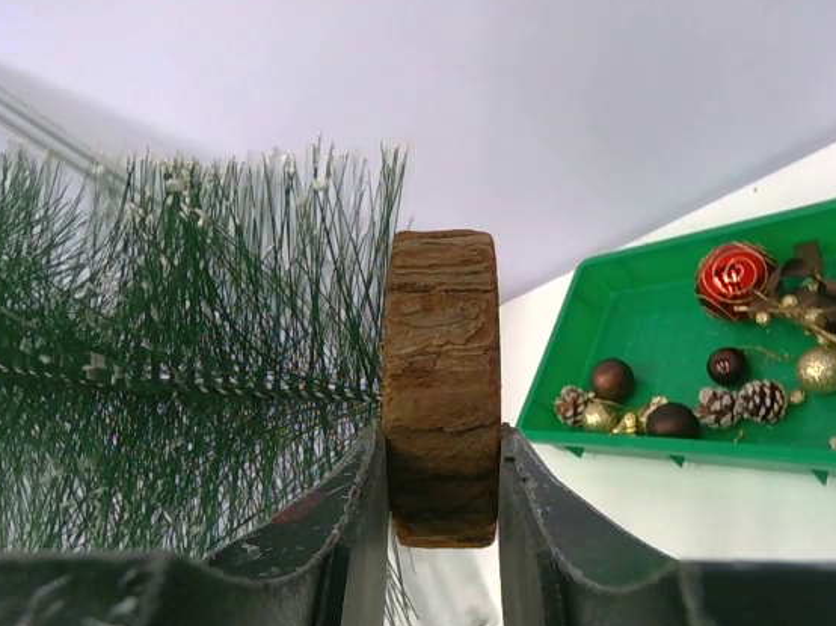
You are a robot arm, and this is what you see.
Operator: Compared with the spot now at the image centre, does the gold ornament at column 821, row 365 slip out of the picture later or earlier when the camera turns left?
A. later
B. earlier
Robot: B
Operator: With x increasing rightward, is the step dx from the tray at column 631, row 308 to the image centre positive?
A. no
B. yes
Robot: A
